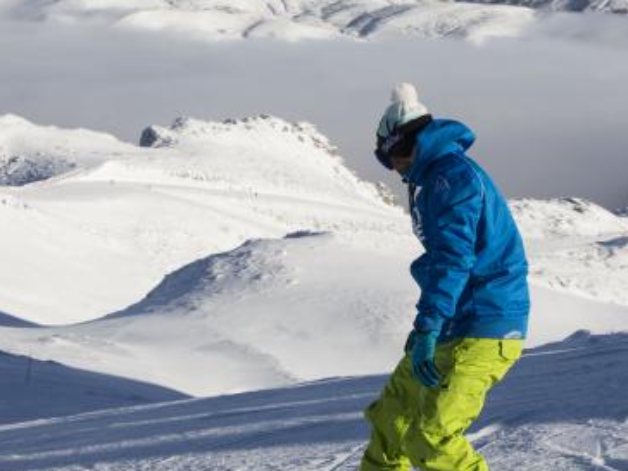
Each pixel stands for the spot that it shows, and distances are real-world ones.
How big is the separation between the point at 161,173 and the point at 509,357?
70.3 meters

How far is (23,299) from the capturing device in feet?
129

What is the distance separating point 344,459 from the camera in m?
7.68

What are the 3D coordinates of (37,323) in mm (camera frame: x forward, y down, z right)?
(34626, 2400, -7559)

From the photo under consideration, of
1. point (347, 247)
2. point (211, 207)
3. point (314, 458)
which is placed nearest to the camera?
point (314, 458)

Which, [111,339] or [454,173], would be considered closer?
[454,173]

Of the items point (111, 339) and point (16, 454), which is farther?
point (111, 339)

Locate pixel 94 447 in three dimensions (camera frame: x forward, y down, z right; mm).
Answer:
(9344, 1564, -1618)

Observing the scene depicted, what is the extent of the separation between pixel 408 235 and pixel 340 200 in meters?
24.2

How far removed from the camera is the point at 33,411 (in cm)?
1582

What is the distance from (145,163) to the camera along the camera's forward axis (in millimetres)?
77785

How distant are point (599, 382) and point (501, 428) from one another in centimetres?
174

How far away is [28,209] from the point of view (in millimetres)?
50960

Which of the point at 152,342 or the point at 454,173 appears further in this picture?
the point at 152,342

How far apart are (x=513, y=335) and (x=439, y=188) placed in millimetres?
717

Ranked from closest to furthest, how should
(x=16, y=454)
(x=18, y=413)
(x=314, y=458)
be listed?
1. (x=314, y=458)
2. (x=16, y=454)
3. (x=18, y=413)

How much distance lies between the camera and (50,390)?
56.1 ft

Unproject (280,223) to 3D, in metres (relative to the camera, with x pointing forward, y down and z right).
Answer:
(63.08, -0.61, -1.68)

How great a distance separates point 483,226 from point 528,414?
359 cm

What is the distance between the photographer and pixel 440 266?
4966 millimetres

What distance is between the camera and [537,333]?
26943 millimetres

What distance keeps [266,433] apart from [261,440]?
31 centimetres

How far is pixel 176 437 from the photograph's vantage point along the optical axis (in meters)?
9.49
